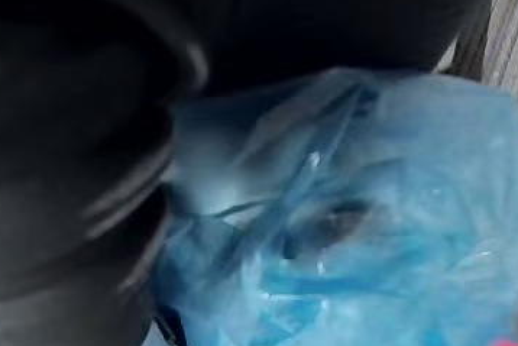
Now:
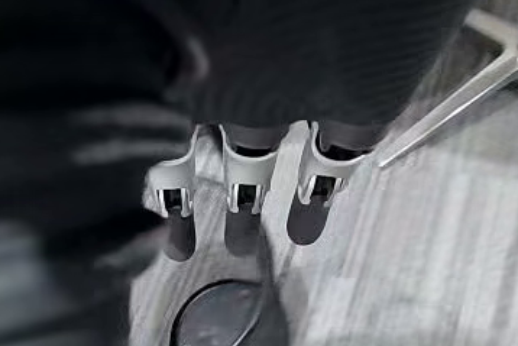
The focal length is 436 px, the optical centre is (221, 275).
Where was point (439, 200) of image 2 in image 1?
out of view
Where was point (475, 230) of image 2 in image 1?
out of view
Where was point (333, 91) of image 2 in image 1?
on the gripper
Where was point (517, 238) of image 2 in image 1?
out of view
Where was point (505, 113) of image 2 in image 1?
out of view
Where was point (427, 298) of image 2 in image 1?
out of view
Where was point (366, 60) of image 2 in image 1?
on the gripper
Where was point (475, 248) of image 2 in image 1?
out of view
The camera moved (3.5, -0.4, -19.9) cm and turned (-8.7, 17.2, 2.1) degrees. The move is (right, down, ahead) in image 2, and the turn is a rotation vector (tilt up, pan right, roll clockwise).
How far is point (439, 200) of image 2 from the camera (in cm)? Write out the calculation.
In image 1: out of view, so can't triangulate
Depth by eye ≈ 59.8 cm
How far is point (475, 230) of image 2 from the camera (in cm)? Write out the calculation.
In image 1: out of view, so can't triangulate
Depth by eye ≈ 57.1 cm
